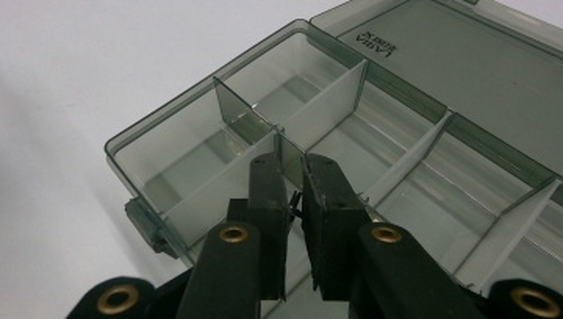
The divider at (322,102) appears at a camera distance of 170 mm.
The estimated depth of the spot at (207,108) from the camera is 183 mm.
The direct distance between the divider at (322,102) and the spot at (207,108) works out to 62 mm.
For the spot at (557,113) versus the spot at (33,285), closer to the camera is the spot at (33,285).
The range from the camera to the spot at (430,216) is 176 mm.
